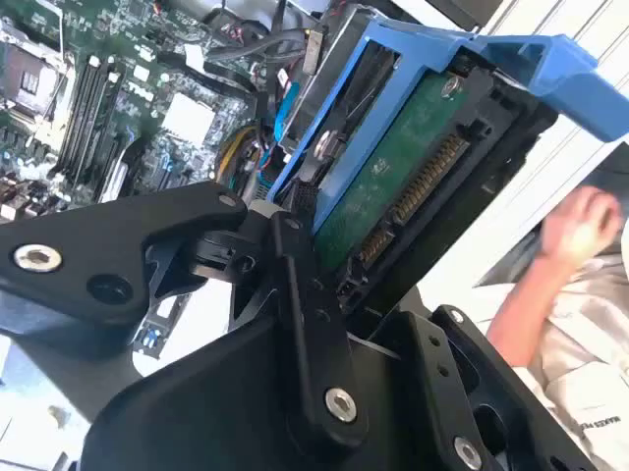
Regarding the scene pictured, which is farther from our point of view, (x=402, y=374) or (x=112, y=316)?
(x=402, y=374)

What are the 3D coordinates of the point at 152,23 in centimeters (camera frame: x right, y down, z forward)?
(-15.5, -20.5, 37.2)

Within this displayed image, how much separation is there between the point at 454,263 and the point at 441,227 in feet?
1.590

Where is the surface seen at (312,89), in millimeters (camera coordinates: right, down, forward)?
(-1, -107, 285)

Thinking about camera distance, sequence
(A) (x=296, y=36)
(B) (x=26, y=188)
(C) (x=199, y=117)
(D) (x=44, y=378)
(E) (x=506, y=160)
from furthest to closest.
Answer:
(B) (x=26, y=188) → (C) (x=199, y=117) → (A) (x=296, y=36) → (E) (x=506, y=160) → (D) (x=44, y=378)

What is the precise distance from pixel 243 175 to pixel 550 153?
0.370 metres

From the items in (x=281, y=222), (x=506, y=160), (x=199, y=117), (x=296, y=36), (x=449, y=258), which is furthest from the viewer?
(x=449, y=258)

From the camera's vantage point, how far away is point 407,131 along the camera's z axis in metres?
0.109

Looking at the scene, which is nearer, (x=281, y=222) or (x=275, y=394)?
(x=275, y=394)

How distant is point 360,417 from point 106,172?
45.9cm

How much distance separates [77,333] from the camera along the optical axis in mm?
61

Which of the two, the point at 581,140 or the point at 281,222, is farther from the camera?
the point at 581,140

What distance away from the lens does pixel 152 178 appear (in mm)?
454

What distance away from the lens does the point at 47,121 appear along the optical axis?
418mm

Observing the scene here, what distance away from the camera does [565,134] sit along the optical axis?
17.93 inches

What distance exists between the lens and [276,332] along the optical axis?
0.260 feet

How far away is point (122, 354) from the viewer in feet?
0.220

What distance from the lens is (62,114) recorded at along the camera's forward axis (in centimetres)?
41.2

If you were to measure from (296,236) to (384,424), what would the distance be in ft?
0.168

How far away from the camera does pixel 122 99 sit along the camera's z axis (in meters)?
0.408

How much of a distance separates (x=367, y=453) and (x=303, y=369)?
0.060 ft

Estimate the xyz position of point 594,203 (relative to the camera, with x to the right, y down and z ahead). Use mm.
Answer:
(375, -42, 515)

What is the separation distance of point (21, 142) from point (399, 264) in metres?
0.492
